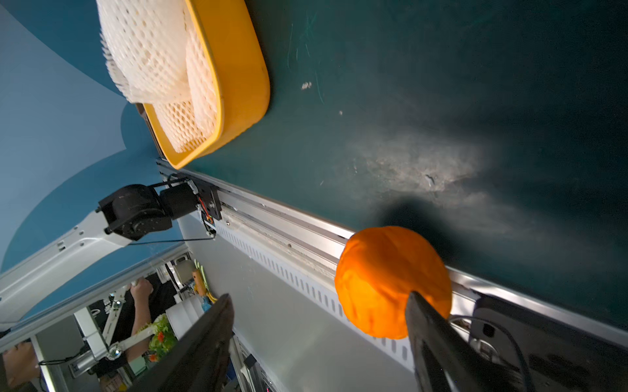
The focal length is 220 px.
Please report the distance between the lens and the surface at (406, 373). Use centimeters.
I'd say 22.7 cm.
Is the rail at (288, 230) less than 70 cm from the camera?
yes
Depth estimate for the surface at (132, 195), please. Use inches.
Maybe 15.7 in.
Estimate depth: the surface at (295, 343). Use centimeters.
I'd estimate 39.7 cm.
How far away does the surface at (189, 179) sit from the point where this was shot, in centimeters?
About 49.1 cm from the camera.
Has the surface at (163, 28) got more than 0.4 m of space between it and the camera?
no
